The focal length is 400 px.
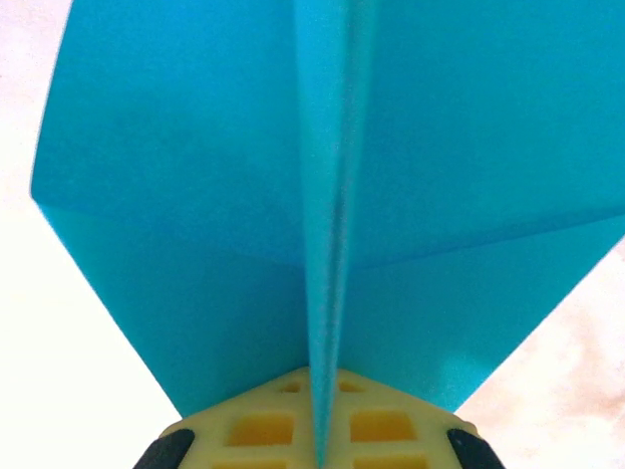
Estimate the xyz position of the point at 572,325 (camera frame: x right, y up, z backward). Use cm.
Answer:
(8.3, -2.9, -12.3)

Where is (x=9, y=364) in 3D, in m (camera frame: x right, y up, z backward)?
(-0.097, -0.041, -0.125)

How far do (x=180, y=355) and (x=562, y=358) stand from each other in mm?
119

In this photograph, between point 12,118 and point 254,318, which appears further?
point 12,118

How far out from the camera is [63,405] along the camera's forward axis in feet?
0.424

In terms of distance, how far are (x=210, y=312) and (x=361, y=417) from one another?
0.036 meters

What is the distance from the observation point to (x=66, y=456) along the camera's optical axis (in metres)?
0.135

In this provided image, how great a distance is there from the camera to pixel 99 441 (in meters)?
0.133

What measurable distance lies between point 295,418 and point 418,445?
2.1 cm

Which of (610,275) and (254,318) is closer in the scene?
(254,318)

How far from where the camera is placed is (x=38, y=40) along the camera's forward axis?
0.101 metres

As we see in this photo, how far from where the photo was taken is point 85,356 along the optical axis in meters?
0.125

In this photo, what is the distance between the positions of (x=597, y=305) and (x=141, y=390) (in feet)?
0.486

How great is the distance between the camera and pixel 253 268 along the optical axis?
0.081 meters

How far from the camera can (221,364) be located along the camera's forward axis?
8.3 centimetres

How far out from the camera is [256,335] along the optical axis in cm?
8.3

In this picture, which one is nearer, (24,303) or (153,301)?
(153,301)

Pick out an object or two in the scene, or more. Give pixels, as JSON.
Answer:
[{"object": "paper plane", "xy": [195, 174]}]
